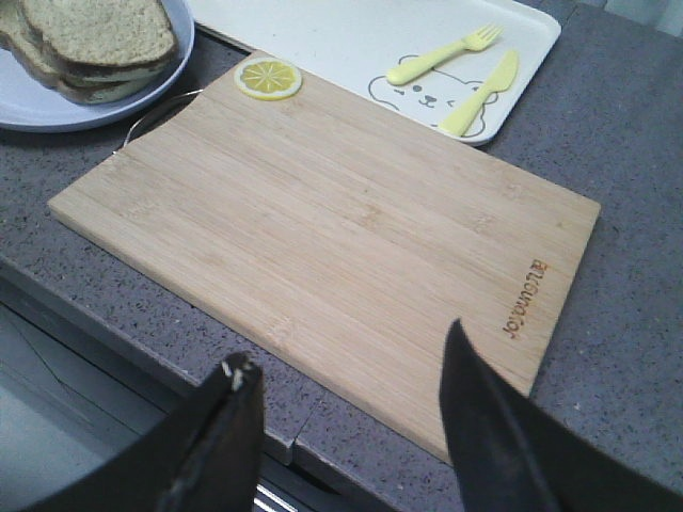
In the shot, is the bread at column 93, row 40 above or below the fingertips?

Above.

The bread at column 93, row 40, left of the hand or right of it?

Left.

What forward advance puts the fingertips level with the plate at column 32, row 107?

About 0.348 m.

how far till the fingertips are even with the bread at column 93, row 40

About 0.348 m.

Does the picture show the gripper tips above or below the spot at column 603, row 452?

Above.

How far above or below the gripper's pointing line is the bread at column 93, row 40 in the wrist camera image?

0.075 m up.

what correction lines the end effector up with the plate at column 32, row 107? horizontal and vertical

0.257 m left, 0.023 m up.

